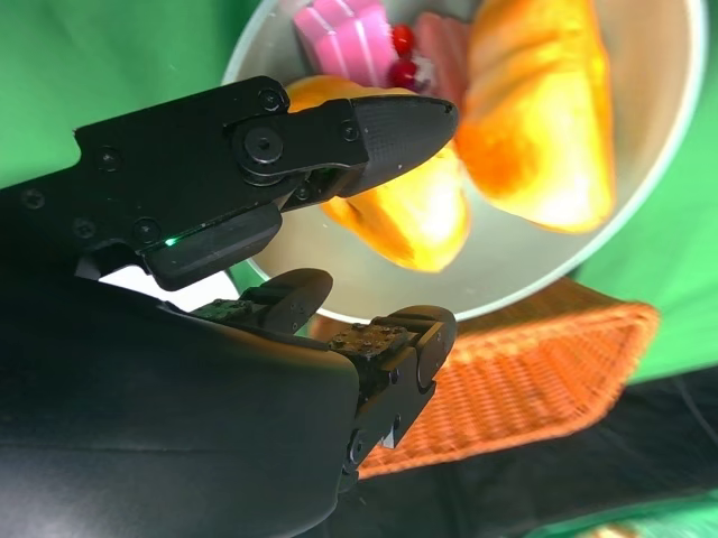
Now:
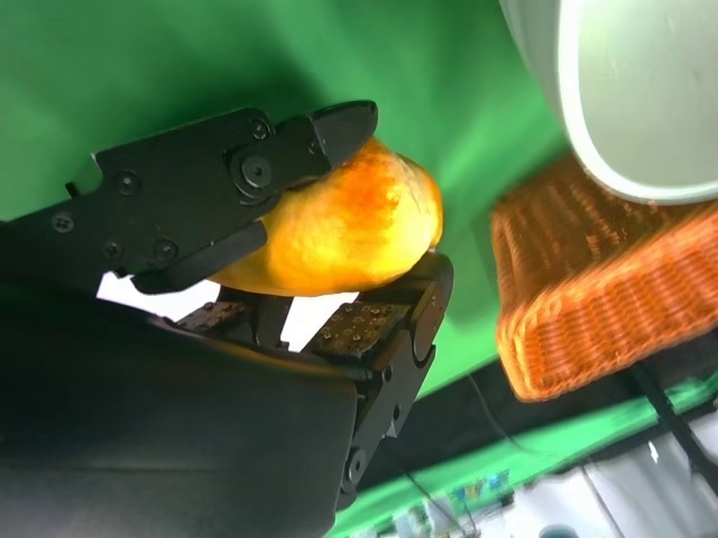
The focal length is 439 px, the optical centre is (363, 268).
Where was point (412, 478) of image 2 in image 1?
out of view
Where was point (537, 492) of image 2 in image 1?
out of view
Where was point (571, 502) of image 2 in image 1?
out of view
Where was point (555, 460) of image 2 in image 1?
out of view
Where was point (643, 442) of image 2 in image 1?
out of view
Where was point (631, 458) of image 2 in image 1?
out of view
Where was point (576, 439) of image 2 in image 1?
out of view
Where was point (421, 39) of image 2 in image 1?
hidden
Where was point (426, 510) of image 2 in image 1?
out of view
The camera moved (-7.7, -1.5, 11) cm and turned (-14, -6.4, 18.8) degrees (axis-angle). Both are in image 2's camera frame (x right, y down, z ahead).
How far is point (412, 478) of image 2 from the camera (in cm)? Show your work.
Same point in image 1: out of view, so can't triangulate
Depth by eye ≈ 74.0 cm
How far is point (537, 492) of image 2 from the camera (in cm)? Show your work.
Same point in image 1: out of view, so can't triangulate
Depth by eye ≈ 160.2 cm
